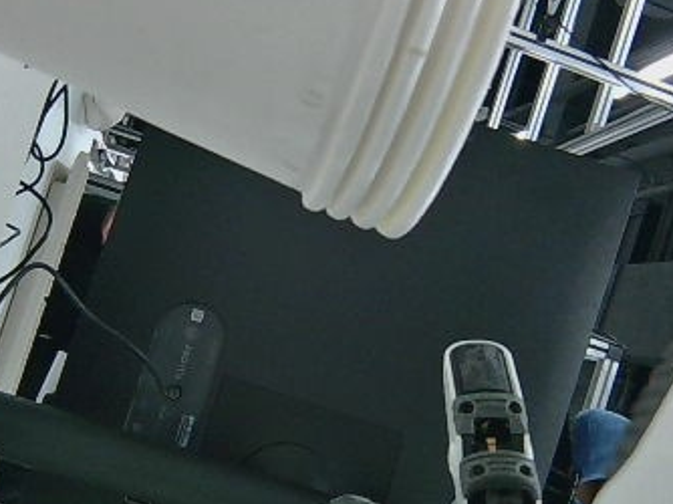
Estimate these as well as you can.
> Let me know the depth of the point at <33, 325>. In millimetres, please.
879 millimetres
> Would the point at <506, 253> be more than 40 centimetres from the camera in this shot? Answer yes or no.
yes
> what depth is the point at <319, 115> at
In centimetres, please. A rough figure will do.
17 centimetres
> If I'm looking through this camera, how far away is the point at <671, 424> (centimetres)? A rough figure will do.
8 centimetres
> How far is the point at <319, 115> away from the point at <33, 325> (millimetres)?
769 millimetres
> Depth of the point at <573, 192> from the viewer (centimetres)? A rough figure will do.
61 centimetres
